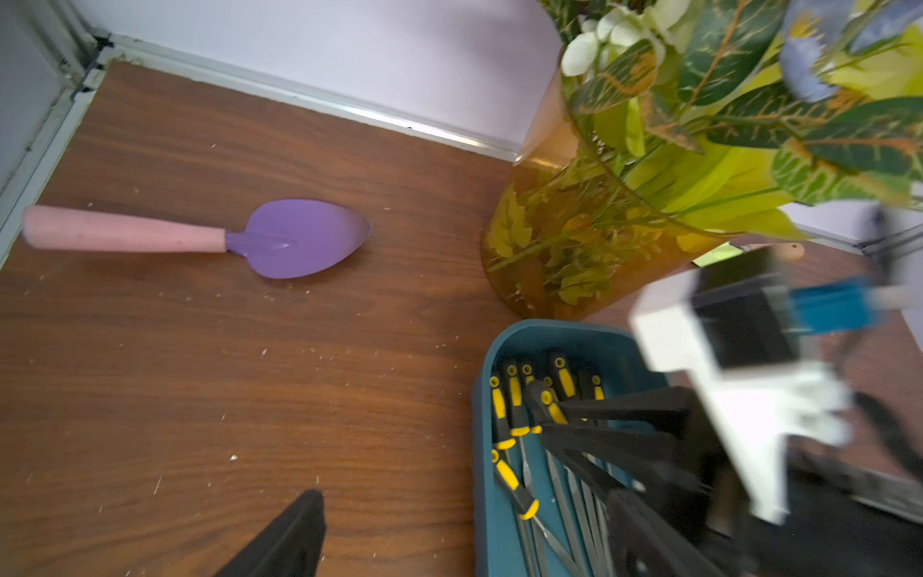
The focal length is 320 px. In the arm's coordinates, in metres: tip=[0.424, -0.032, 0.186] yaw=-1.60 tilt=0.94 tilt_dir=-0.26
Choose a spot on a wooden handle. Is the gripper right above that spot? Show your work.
Wooden handle: pixel (155, 239)
Where the gripper would land: (393, 482)
Offset right in the picture: about -0.190 m
Offset up in the picture: about 0.154 m
Picture right, in the arm's axes = (cos(yaw), sin(yaw)) = (cos(-1.60), sin(-1.60)) = (-0.029, -1.000)
Picture up, in the arm's axes = (-sin(yaw), cos(yaw)) = (1.000, -0.029)
Move = offset right * picture right + offset up * picture up = -0.190 * (-0.029, -1.000) + 0.154 * (1.000, -0.029) = (0.160, 0.186) m
Goal = tip + move = (0.424, -0.032) + (0.160, 0.186) = (0.584, 0.154) m
Distance to move = sqrt(0.160^2 + 0.186^2) = 0.245 m
Lined up (within 0.02 m)? 0.245 >= 0.02, so no
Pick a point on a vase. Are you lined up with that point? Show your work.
Vase: pixel (578, 241)
Where the gripper would land: (393, 482)
Offset right in the picture: about 0.108 m
Offset up in the picture: about 0.148 m
Picture right, in the arm's axes = (cos(yaw), sin(yaw)) = (cos(-1.60), sin(-1.60)) = (-0.029, -1.000)
Picture up, in the arm's axes = (-sin(yaw), cos(yaw)) = (1.000, -0.029)
Move = offset right * picture right + offset up * picture up = 0.108 * (-0.029, -1.000) + 0.148 * (1.000, -0.029) = (0.145, -0.112) m
Goal = tip + move = (0.424, -0.032) + (0.145, -0.112) = (0.569, -0.144) m
Distance to move = sqrt(0.145^2 + (-0.112)^2) = 0.183 m
Lined up (within 0.02 m)? 0.183 >= 0.02, so no
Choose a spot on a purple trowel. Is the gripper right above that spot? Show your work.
Purple trowel: pixel (299, 235)
Where the gripper would land: (393, 482)
Offset right in the picture: about -0.099 m
Offset up in the picture: about 0.184 m
Picture right, in the arm's axes = (cos(yaw), sin(yaw)) = (cos(-1.60), sin(-1.60)) = (-0.029, -1.000)
Picture up, in the arm's axes = (-sin(yaw), cos(yaw)) = (1.000, -0.029)
Move = offset right * picture right + offset up * picture up = -0.099 * (-0.029, -1.000) + 0.184 * (1.000, -0.029) = (0.187, 0.094) m
Goal = tip + move = (0.424, -0.032) + (0.187, 0.094) = (0.611, 0.062) m
Distance to move = sqrt(0.187^2 + 0.094^2) = 0.209 m
Lined up (within 0.02 m)? 0.209 >= 0.02, so no
